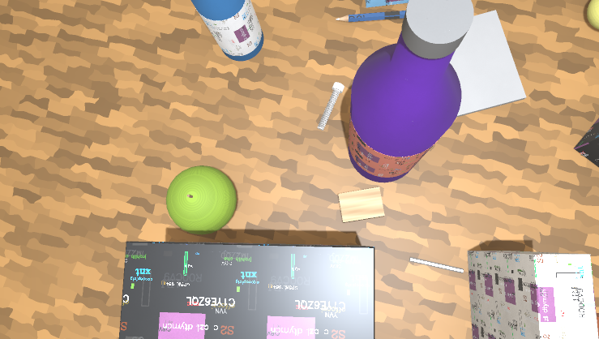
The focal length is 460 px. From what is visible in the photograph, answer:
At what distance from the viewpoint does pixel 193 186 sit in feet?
1.48

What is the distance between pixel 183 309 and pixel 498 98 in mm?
389

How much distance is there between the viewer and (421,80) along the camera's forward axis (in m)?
0.25

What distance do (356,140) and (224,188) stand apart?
5.96 inches

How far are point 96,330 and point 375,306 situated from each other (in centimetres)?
30.3

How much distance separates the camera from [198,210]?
44.7 cm

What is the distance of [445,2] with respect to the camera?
0.21m

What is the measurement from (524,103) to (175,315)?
416mm

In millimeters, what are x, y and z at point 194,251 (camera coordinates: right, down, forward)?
(-68, 53, 298)

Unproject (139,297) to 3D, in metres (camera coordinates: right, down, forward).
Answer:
(-0.103, 0.082, 0.297)

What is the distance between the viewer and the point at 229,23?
0.45 metres

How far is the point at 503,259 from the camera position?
1.214ft

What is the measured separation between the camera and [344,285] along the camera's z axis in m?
0.29

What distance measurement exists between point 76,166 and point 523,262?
18.55 inches

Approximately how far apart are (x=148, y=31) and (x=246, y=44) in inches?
5.39

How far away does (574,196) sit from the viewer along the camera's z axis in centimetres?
47.8

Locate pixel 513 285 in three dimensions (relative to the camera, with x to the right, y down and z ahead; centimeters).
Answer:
(16.3, 8.8, 35.0)

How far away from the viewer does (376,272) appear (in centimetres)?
48.5
